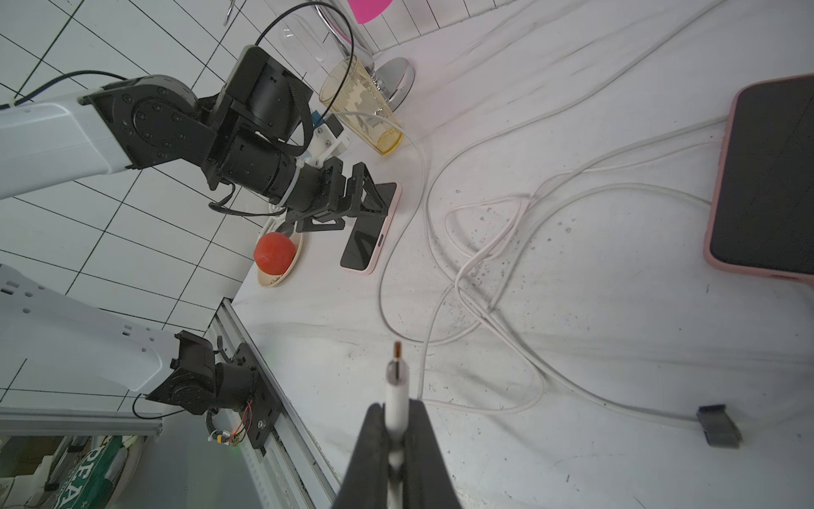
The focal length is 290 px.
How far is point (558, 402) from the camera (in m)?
0.234
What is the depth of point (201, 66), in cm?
60.4
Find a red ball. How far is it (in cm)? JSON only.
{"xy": [275, 250], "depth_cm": 55.6}
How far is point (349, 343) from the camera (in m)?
0.403
